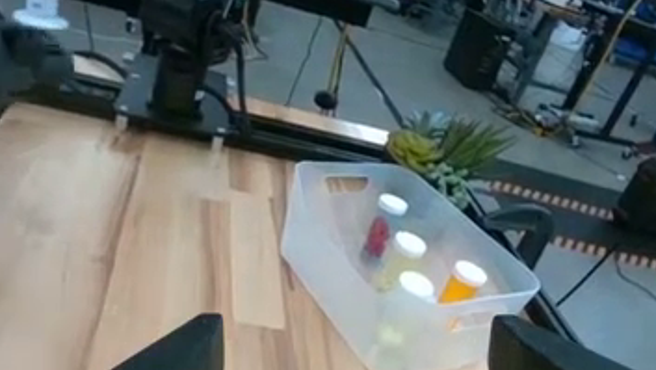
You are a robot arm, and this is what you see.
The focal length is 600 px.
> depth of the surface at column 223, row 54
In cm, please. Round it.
68 centimetres.
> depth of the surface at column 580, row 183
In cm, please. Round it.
392 centimetres.
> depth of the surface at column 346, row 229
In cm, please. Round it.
59 centimetres.
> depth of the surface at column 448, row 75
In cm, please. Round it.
521 centimetres.
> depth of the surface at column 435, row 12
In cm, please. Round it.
518 centimetres.
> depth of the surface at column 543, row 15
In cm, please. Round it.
475 centimetres.
